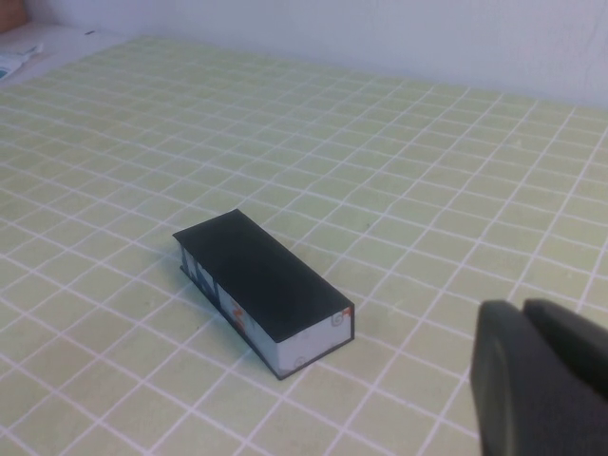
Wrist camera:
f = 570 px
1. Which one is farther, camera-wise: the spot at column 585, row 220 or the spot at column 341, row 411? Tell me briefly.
The spot at column 585, row 220, it's more distant.
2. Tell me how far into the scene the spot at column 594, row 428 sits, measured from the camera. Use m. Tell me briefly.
The spot at column 594, row 428 sits about 0.075 meters away.
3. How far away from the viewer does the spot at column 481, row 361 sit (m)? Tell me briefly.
0.115 meters or so.
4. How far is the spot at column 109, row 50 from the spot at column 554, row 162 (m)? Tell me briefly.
Approximately 0.928 meters.
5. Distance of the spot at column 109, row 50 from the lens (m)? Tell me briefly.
Its depth is about 1.217 meters.
